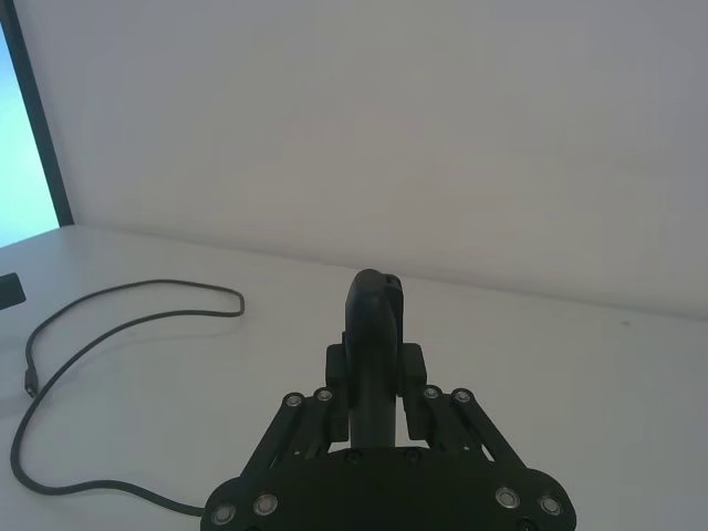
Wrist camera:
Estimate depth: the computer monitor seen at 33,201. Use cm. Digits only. 80.9
